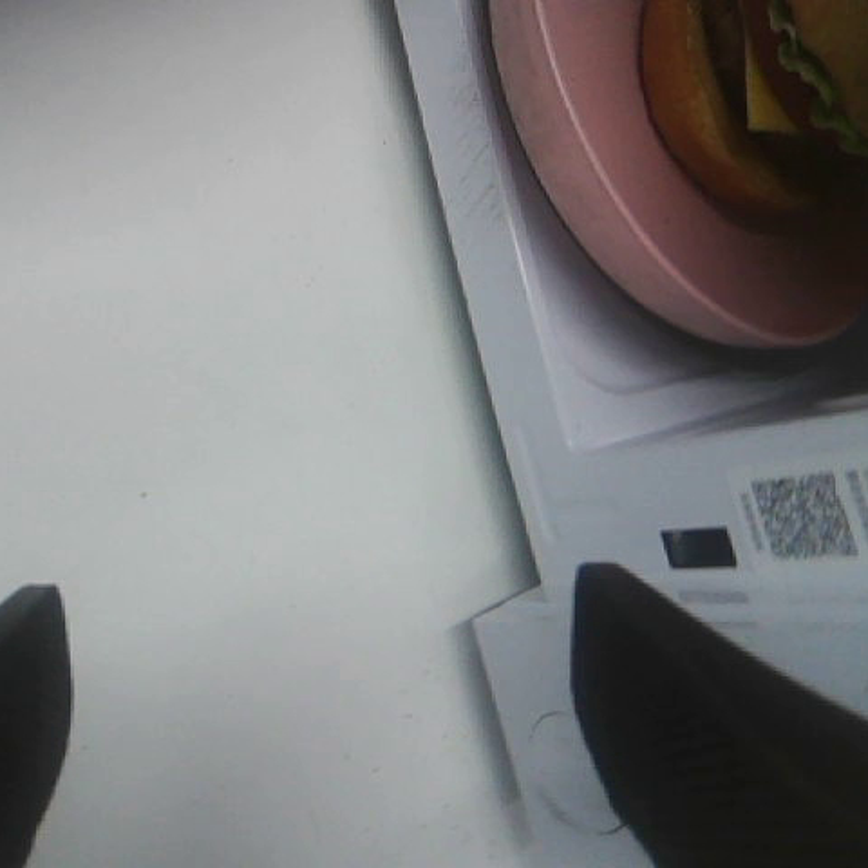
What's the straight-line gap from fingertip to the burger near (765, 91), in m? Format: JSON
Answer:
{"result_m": 0.273}
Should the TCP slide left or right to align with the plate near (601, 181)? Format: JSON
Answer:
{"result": "right"}
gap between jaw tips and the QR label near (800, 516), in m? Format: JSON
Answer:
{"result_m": 0.143}
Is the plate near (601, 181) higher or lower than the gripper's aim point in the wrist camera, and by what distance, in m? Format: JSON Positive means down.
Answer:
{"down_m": -0.043}
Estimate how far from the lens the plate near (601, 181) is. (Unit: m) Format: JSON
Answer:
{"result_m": 0.262}
